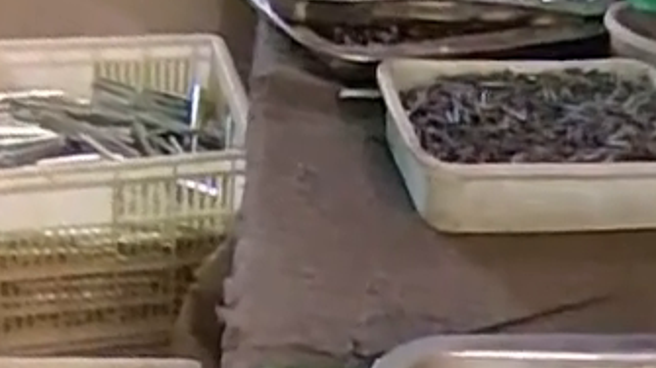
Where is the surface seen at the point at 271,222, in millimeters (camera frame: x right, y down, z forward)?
(-29, 19, 554)

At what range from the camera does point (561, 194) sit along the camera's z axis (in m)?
0.56

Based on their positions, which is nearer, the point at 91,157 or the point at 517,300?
the point at 517,300

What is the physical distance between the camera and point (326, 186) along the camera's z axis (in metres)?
0.57

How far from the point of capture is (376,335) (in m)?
0.49

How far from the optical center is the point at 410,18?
691mm

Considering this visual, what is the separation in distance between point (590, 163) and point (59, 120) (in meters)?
0.89

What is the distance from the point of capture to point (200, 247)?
1.22 m

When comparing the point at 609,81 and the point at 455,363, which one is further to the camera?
the point at 609,81

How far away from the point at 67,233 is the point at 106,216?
0.04 meters

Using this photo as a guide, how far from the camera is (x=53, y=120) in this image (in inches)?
51.49

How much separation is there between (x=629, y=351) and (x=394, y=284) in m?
0.12

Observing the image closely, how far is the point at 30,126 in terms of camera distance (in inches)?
51.31

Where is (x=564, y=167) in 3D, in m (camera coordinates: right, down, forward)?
(0.118, -0.008, 0.545)

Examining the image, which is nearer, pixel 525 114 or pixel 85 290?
pixel 525 114

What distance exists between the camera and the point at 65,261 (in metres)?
1.19

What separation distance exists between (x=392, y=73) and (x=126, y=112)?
2.414 feet

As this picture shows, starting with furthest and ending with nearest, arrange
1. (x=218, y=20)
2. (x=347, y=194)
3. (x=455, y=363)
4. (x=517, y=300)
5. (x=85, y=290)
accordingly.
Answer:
1. (x=218, y=20)
2. (x=85, y=290)
3. (x=347, y=194)
4. (x=517, y=300)
5. (x=455, y=363)

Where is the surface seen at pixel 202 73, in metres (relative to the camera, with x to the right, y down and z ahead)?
(-0.157, -0.139, 1.374)

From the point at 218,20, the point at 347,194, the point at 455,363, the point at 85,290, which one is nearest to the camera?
the point at 455,363

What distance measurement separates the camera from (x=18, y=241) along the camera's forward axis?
3.806ft

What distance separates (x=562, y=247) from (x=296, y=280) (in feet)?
0.49

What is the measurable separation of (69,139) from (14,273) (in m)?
0.18
